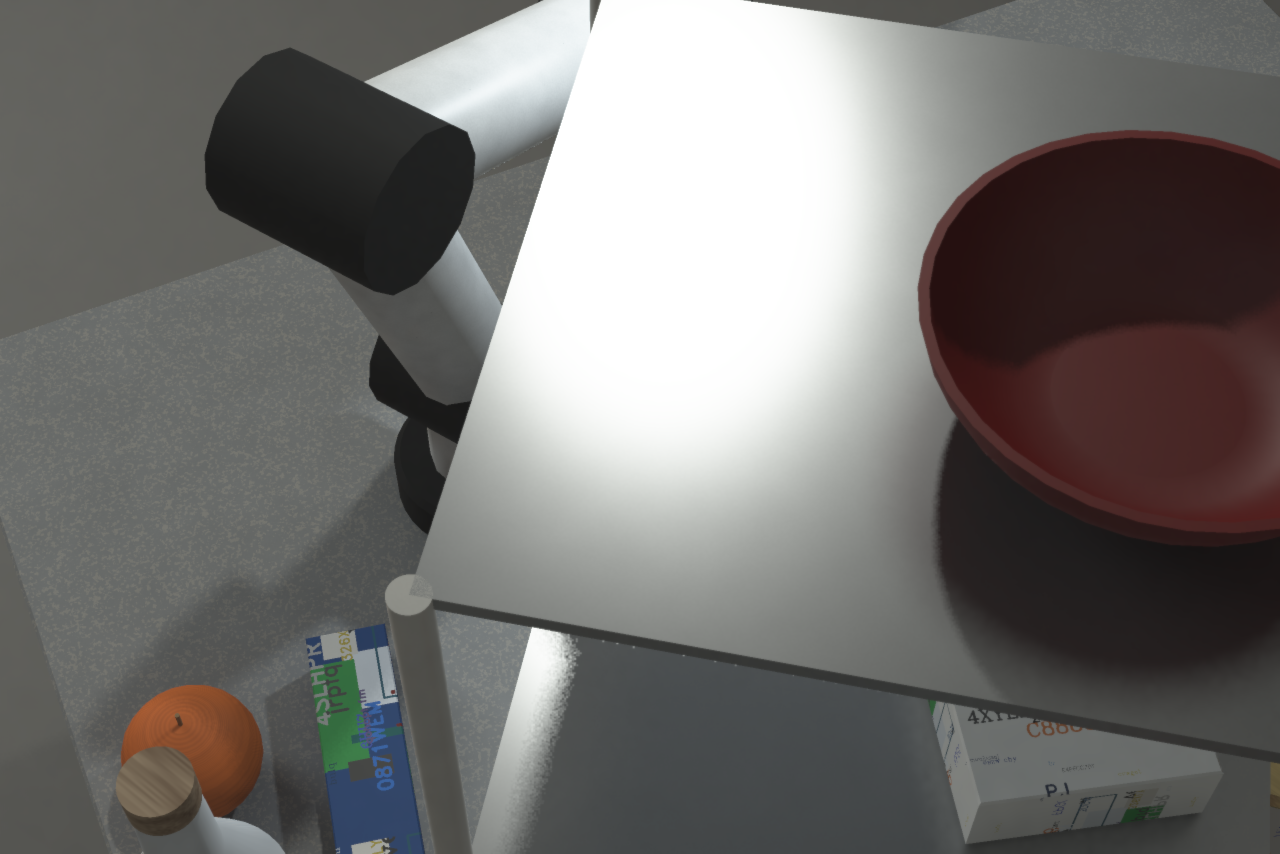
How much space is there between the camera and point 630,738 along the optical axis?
66.3 centimetres

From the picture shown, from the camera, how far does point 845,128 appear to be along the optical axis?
579 millimetres

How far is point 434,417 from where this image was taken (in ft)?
3.525

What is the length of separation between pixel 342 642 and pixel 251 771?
9.2 centimetres

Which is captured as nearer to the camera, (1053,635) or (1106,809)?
(1053,635)

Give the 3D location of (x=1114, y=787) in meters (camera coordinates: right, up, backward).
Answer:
(0.154, -0.117, -0.620)

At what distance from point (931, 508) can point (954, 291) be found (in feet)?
0.196

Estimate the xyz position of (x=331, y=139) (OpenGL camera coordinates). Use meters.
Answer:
(-0.134, 0.125, -0.829)

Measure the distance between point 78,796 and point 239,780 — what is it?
0.920 m

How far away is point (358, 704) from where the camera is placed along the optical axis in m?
1.052

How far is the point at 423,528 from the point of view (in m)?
1.155

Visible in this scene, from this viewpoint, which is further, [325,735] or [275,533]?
[275,533]

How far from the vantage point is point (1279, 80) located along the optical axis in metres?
0.593

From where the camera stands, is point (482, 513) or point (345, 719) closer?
point (482, 513)

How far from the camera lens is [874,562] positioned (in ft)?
1.596

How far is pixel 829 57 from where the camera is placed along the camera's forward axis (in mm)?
598

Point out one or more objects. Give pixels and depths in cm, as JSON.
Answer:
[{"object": "bowl", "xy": [1119, 331], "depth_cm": 52.7}]

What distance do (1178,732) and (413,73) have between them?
1.794 ft
